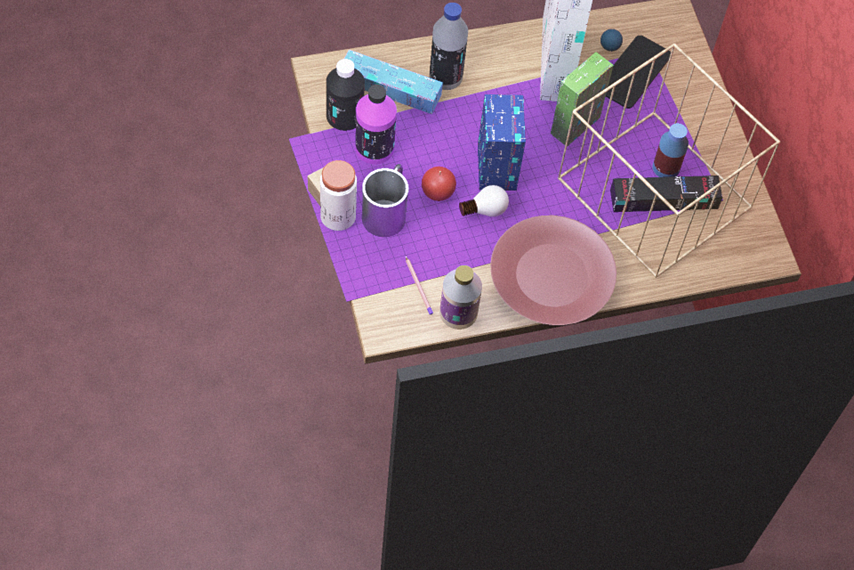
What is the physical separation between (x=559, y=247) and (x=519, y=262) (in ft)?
0.258

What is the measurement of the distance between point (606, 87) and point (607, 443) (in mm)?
643

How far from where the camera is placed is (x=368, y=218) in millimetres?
2708

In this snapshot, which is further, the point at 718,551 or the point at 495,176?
the point at 718,551

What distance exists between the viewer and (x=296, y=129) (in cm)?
384.3

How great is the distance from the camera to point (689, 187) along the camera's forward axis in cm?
277.9

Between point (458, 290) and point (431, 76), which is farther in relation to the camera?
point (431, 76)

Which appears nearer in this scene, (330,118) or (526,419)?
(526,419)

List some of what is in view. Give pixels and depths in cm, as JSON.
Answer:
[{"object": "pencil", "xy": [419, 286], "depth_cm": 268.9}]

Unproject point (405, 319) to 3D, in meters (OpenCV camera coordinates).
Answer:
(-0.036, 0.057, 2.666)

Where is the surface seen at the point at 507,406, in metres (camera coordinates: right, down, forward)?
(0.119, 0.179, 2.351)

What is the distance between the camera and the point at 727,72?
3196 mm

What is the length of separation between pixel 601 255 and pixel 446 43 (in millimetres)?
460

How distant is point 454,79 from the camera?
9.452 ft

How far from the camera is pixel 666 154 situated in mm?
2770

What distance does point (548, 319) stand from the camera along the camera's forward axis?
2.657 metres

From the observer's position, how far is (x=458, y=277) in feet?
8.397

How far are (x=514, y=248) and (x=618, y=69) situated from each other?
439 millimetres
